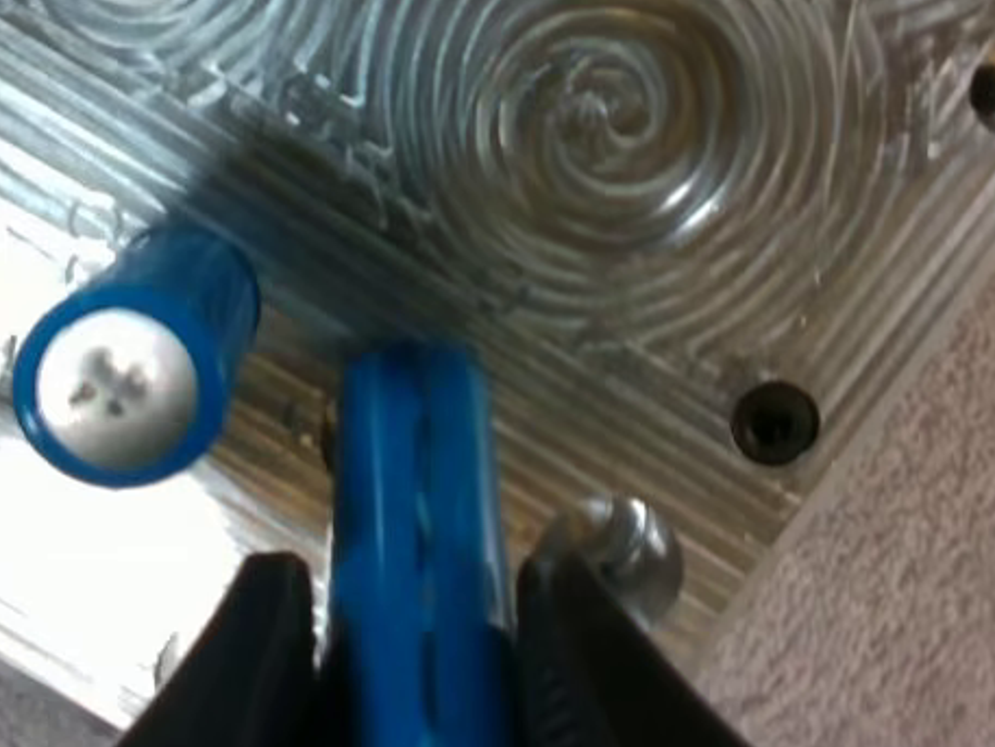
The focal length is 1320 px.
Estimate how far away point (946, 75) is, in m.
0.157
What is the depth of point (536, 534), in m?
0.163
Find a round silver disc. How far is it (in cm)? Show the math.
Position in the image: (116, 377)
Endpoints: (74, 323), (162, 455)
Size in the image = √((162 − 74)² + (455 − 323)²) = 159 px
Physical size ≈ 1.4 cm
Distance from the camera = focal length × physical size ÷ size in the image = 1320 × 1.4 ÷ 159 = 11.6 cm
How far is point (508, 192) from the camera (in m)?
0.158
